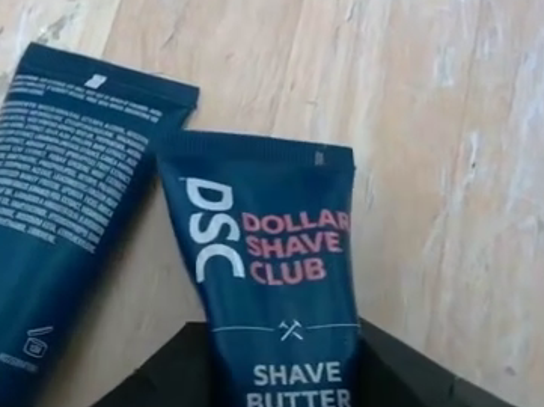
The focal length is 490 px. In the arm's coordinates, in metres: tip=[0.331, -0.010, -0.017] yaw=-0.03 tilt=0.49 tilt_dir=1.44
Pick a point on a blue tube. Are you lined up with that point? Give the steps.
Blue tube: pixel (67, 168)
Where the gripper would land: (281, 333)
Error right in the picture ~ -0.044 m
Error up in the picture ~ 0.033 m
Picture right, in the arm's axes = (cos(yaw), sin(yaw)) = (cos(-0.03), sin(-0.03)) = (1.000, -0.030)
Picture up, in the arm's axes = (-sin(yaw), cos(yaw)) = (0.030, 1.000)
Move = error right * picture right + error up * picture up = -0.044 * (1.000, -0.030) + 0.033 * (0.030, 1.000) = (-0.043, 0.034) m
Goal = tip + move = (0.331, -0.010) + (-0.043, 0.034) = (0.288, 0.024) m
Distance to move = sqrt((-0.043)**2 + 0.034**2) = 0.055 m
Lined up (within 0.02 m)? 0.055 >= 0.02, so no
